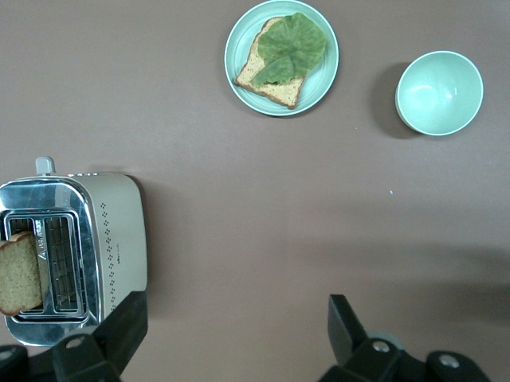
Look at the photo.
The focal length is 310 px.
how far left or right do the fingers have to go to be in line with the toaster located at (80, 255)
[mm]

242mm to the left

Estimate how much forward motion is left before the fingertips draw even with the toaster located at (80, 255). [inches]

10.6in

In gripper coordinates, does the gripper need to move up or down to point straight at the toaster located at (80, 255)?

down

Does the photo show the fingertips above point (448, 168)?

no

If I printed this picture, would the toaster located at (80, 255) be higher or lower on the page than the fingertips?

higher

